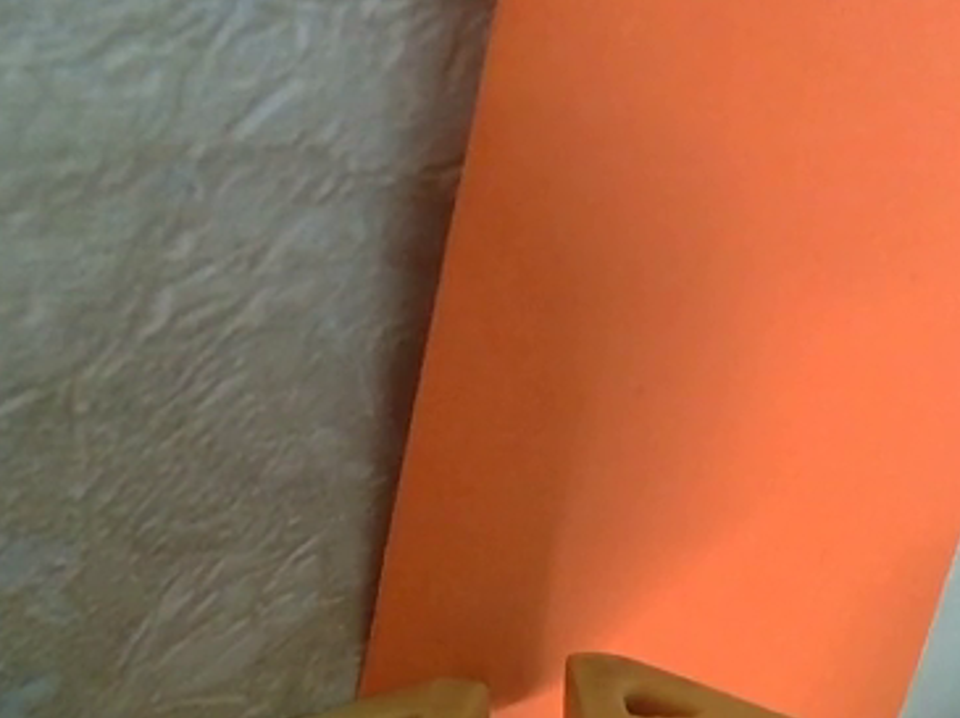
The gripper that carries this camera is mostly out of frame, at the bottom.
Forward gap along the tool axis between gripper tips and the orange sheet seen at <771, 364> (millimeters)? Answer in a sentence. The forward offset of the orange sheet seen at <771, 364> from the gripper's fingertips along the tool axis is 19 mm.
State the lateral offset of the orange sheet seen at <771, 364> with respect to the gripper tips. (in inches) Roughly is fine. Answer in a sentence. Lining my fingers up with the orange sheet seen at <771, 364> takes a sideways move of 1 in right.
